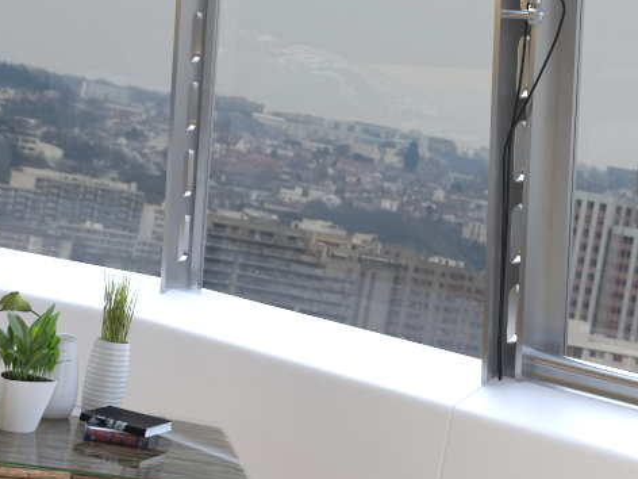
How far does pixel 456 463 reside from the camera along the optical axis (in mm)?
4032

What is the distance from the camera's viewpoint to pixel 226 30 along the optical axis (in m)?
5.05

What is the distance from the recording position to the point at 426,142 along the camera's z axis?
4545mm

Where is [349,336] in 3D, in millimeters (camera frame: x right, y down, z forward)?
(119, 374, 4691)

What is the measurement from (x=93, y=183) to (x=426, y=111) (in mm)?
1688

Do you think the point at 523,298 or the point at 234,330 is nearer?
the point at 523,298

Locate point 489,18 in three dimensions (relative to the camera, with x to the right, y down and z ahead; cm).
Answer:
(62, -80, 426)

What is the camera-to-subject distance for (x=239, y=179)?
5177 millimetres

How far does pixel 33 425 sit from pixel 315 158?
1802mm

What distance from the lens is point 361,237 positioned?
4.83 m

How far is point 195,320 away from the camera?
489cm

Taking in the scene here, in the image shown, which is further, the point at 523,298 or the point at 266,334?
the point at 266,334

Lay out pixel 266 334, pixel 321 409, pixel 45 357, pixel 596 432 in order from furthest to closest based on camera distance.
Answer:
pixel 266 334 → pixel 321 409 → pixel 596 432 → pixel 45 357

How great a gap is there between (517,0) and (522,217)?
0.73 meters

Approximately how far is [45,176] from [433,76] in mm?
1946

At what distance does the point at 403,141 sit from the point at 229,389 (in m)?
1.16

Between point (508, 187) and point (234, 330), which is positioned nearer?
point (508, 187)

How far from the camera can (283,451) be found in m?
4.46

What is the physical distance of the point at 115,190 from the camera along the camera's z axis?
540 cm

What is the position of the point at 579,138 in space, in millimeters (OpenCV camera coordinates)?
(909, -351, 4145)

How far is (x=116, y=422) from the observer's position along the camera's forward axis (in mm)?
3596

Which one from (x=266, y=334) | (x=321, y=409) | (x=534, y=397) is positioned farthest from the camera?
(x=266, y=334)

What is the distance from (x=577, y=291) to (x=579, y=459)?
0.71 meters
